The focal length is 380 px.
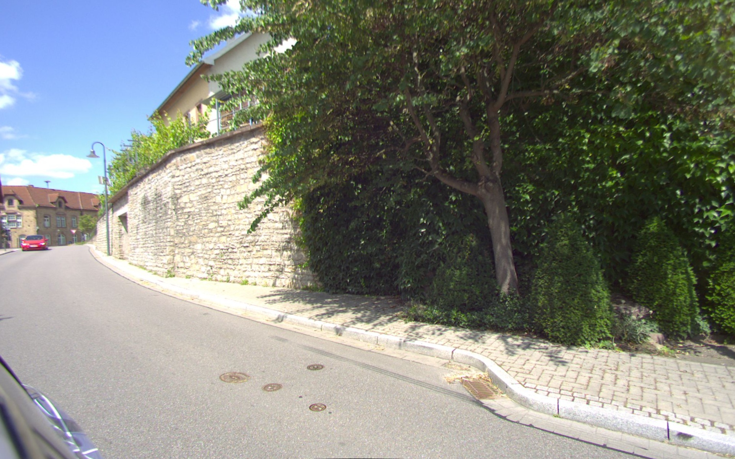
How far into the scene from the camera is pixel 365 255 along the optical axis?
787 centimetres

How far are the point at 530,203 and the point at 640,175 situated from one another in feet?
5.12

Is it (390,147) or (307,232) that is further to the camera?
(307,232)

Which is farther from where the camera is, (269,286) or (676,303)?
(269,286)

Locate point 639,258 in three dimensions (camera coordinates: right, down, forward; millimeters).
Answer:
(3975, 424, 5462)

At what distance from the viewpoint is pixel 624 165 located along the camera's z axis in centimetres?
595

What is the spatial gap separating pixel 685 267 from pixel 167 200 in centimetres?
1318

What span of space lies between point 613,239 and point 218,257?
944 centimetres

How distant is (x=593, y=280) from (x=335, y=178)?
407cm

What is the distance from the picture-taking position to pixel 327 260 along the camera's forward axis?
8259mm

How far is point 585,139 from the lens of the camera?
6030 millimetres

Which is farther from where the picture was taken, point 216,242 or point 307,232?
point 216,242

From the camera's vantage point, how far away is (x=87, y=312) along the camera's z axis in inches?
299

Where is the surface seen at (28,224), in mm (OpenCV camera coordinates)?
(-67386, -761, 77164)

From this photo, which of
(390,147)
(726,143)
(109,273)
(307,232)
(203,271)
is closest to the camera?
(726,143)

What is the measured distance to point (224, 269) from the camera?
10638mm

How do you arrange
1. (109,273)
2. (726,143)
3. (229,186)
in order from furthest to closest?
(109,273), (229,186), (726,143)

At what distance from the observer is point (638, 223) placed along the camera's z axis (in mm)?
5674

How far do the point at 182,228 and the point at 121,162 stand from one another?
1344cm

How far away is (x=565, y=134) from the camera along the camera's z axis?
6.34 metres

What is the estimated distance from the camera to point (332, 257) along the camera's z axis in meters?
8.21

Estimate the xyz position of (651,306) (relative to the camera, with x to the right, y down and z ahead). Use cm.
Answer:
(373, 99, 492)

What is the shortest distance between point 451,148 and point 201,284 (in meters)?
7.97
